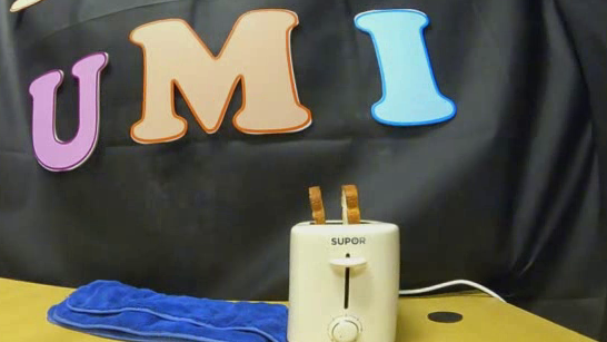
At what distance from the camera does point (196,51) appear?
740 mm
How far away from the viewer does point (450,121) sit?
716 mm
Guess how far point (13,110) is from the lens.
776 mm
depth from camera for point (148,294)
506 mm
